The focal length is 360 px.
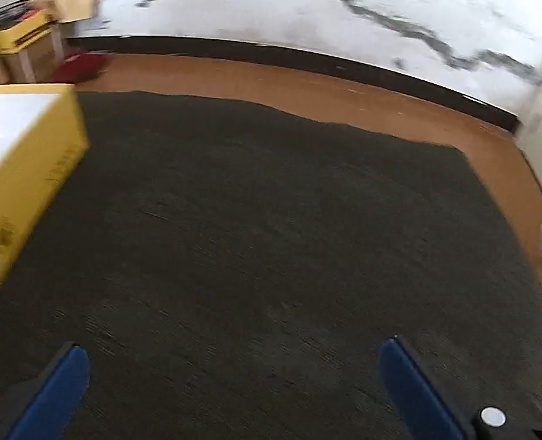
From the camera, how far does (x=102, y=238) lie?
0.38m

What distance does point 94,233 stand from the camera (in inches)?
14.94

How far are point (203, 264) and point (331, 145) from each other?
283 mm

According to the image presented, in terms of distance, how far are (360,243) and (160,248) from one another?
23.1 centimetres

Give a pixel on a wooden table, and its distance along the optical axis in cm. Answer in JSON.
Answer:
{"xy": [510, 153], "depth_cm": 151.0}

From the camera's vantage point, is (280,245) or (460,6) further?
(460,6)

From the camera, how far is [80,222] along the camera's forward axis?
386mm

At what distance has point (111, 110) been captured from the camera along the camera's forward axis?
54.2cm

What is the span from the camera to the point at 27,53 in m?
1.15

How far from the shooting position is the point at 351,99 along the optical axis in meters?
1.52

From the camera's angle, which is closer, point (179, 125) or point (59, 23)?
point (179, 125)

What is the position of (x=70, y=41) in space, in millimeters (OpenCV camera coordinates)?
(-1056, -1002, 1559)

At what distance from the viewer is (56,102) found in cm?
37.0

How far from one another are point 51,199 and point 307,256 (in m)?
0.33

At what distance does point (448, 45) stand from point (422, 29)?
0.16 metres

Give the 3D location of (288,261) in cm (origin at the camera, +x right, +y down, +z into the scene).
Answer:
(1.9, 4.5, 38.9)

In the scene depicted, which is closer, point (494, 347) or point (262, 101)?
point (494, 347)

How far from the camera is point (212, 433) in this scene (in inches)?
10.39
